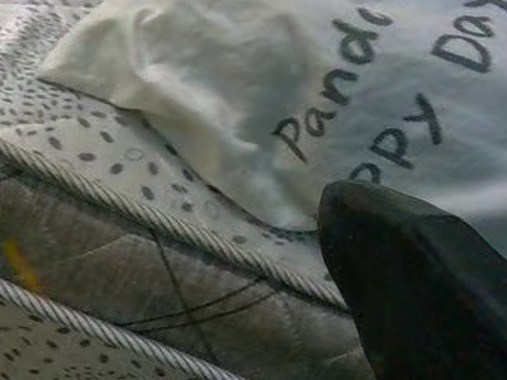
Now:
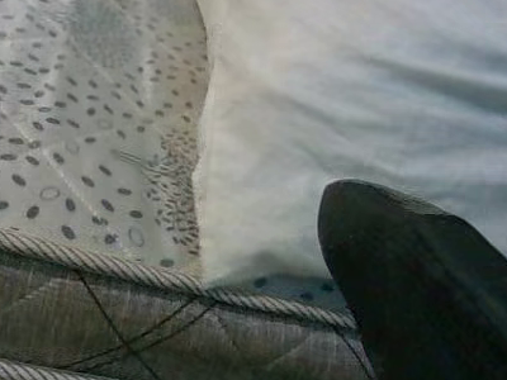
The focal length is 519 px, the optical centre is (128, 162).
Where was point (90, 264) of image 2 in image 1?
[167, 225]
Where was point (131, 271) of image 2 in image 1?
[205, 240]
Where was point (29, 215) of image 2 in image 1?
[113, 171]
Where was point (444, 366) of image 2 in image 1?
on the gripper
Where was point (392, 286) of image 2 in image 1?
on the gripper
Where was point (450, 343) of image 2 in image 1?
on the gripper
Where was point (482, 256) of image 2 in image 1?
on the gripper
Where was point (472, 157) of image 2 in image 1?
out of view
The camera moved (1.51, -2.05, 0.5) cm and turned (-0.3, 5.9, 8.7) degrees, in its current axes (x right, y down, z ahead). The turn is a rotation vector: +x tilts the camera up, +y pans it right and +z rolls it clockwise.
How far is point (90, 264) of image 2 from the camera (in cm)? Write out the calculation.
In image 1: (167, 225)
Lens distortion: small
Without the rotation = (167, 225) rotated by (0.3, -5.9, -8.7) degrees = (123, 219)
Disparity in y = 219 - 264 = -45 px
Pixels from centre = 219 - 162 = 57 px
Depth = (focal length · move down - pixels from centre · move ahead) / disparity = (519 · (-2.05) - 57 · 0.5) / (-45) = (-1063.95 - 28.5) / (-45) = -1092.45 / (-45) = 24.3 cm
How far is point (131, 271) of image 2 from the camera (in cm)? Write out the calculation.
In image 1: (205, 240)
Lens distortion: small
Without the rotation = (205, 240) rotated by (0.3, -5.9, -8.7) degrees = (162, 228)
Disparity in y = 228 - 271 = -43 px
Pixels from centre = 228 - 162 = 66 px
Depth = (focal length · move down - pixels from centre · move ahead) / disparity = (519 · (-2.05) - 66 · 0.5) / (-43) = (-1063.95 - 33) / (-43) = -1096.95 / (-43) = 25.5 cm
